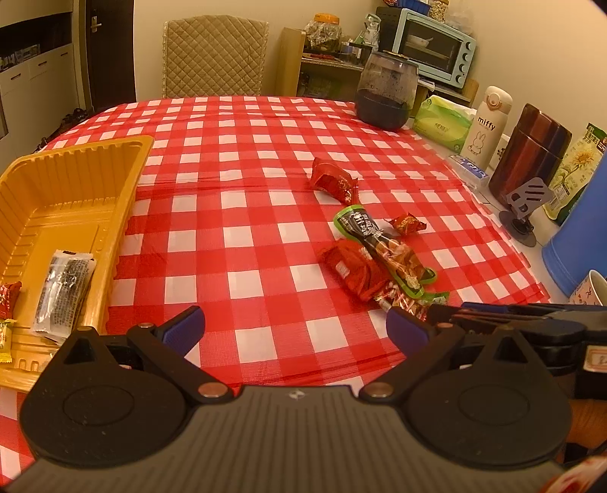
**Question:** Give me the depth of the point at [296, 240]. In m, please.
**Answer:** Approx. 0.275 m

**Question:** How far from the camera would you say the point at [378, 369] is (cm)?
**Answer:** Approx. 18.9 cm

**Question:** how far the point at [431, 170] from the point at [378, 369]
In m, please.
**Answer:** Approx. 0.363 m

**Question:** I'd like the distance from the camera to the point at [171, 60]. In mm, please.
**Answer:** Approx. 882 mm

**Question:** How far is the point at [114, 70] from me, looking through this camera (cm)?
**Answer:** Approx. 212.2 cm

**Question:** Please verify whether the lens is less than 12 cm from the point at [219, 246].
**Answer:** No

